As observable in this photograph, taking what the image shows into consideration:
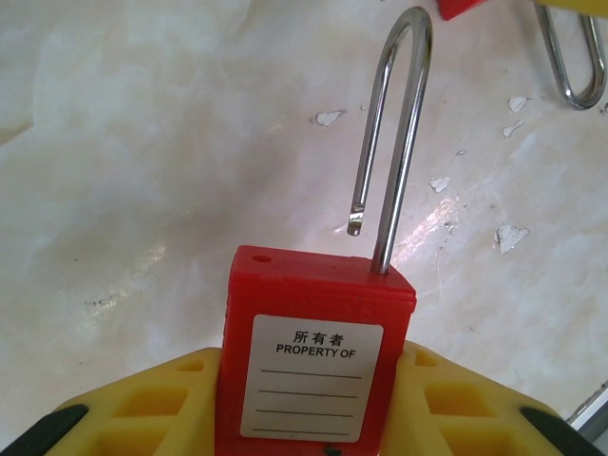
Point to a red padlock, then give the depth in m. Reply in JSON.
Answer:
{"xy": [318, 324], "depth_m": 0.075}

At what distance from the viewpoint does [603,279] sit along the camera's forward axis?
177 mm

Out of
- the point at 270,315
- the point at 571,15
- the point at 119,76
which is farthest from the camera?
the point at 571,15

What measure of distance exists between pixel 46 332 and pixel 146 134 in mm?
84

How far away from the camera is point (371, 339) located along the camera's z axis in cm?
7.7

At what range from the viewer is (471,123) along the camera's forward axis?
153 mm

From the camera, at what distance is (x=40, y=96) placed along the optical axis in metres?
0.127

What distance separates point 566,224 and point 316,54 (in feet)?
0.442

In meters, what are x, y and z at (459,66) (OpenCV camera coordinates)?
(0.065, -0.066, 0.149)

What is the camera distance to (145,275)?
142mm

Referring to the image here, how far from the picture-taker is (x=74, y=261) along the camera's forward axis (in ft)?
0.451

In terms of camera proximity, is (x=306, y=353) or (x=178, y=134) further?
(x=178, y=134)

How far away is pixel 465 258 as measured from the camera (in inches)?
6.42

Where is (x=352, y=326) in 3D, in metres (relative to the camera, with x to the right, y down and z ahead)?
(0.011, 0.019, 0.076)

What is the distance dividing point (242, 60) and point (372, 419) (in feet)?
0.401

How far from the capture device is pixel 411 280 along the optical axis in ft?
0.528

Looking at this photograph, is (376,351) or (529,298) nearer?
(376,351)

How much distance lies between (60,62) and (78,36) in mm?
11
